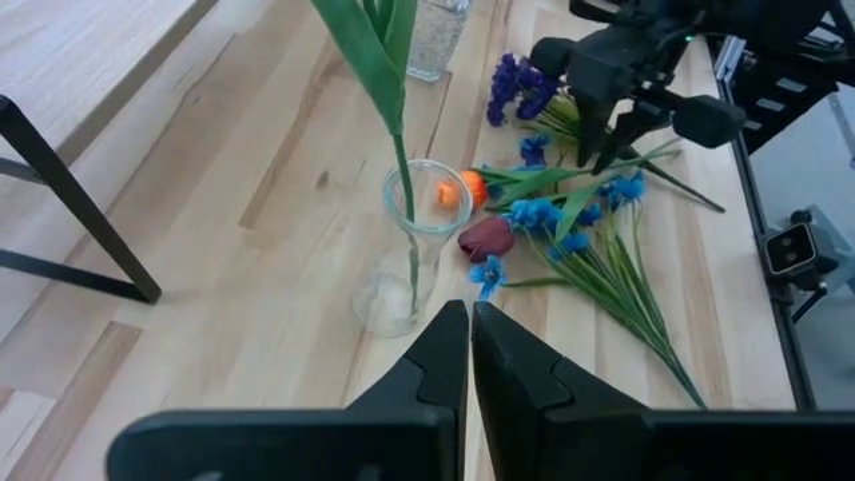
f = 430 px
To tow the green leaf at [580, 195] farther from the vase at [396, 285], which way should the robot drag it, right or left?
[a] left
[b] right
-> [b]
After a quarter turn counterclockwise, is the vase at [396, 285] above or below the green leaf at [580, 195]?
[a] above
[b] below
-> [b]
